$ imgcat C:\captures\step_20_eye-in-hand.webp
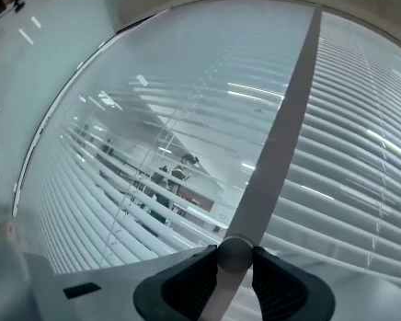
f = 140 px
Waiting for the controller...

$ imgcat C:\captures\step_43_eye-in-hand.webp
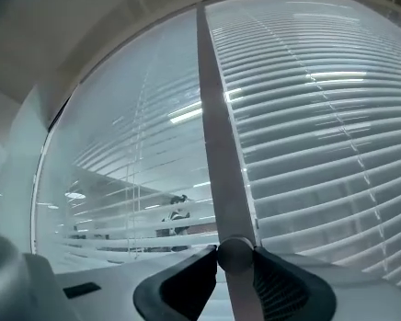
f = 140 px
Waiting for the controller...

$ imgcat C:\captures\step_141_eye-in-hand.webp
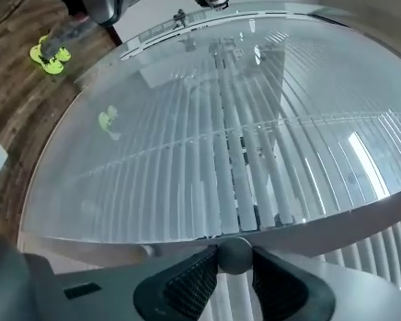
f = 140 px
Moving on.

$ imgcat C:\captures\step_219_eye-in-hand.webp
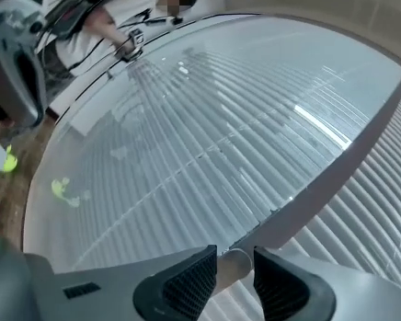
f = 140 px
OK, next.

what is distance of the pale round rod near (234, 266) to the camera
The pale round rod near (234, 266) sits about 0.124 m away.
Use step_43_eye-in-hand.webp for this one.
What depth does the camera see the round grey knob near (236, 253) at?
Approximately 0.096 m.
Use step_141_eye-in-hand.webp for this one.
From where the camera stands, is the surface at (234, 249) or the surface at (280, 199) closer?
The surface at (234, 249) sits closer.
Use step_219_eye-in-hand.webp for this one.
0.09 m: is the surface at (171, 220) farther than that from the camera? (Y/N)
Y
